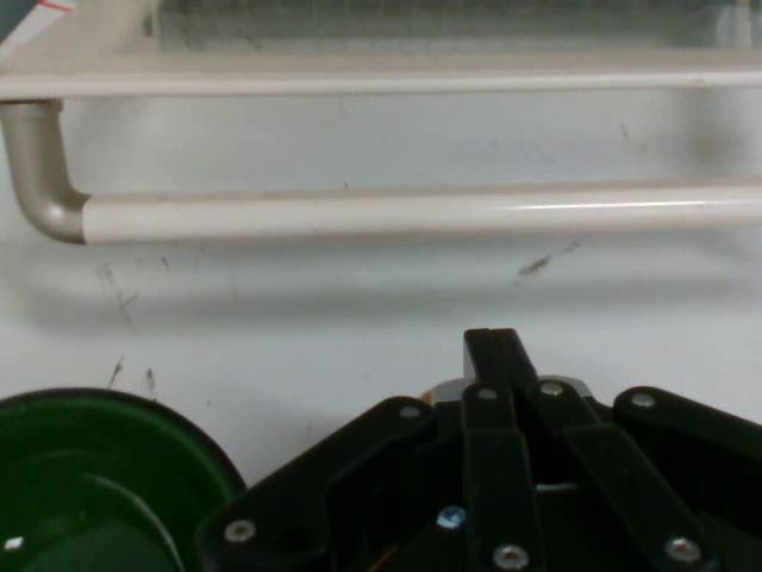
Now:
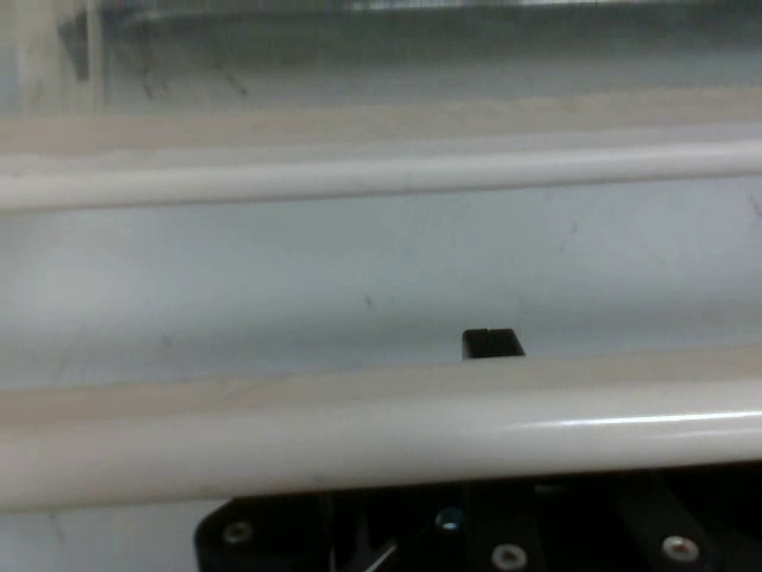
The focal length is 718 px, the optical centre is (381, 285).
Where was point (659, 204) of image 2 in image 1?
[558, 127]
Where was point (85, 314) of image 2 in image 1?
[143, 186]
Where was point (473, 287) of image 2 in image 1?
[423, 178]
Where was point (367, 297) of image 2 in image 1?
[347, 182]
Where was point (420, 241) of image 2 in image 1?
[387, 147]
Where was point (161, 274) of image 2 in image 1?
[198, 163]
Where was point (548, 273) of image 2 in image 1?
[477, 170]
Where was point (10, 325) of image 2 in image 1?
[89, 192]
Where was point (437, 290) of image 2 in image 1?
[397, 179]
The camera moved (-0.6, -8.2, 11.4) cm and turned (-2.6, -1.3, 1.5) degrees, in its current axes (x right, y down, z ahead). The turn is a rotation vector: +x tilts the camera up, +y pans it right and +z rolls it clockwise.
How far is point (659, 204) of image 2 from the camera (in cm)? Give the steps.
Same point in image 1: (558, 127)
Lens distortion: small
Without the rotation = (558, 127) rotated by (2.6, 1.3, -1.5) degrees = (573, 87)
Parallax in y = 87 - 204 = -117 px
Pixels from centre = 87 - 285 = -198 px
Depth = (focal length * move down - pixels from centre * move ahead) / parallax = (718 * (-8.2) - (-198) * 11.4) / (-117) = (-5887.6 - (-2257.2)) / (-117) = -3630.4 / (-117) = 31.0 cm
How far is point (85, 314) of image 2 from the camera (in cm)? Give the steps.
Same point in image 1: (143, 186)
Lens distortion: small
Without the rotation = (143, 186) rotated by (2.6, 1.3, -1.5) degrees = (156, 159)
Parallax in y = 159 - 314 = -155 px
Pixels from centre = 159 - 285 = -126 px
Depth = (focal length * move down - pixels from centre * move ahead) / parallax = (718 * (-8.2) - (-126) * 11.4) / (-155) = (-5887.6 - (-1436.4)) / (-155) = -4451.2 / (-155) = 28.7 cm
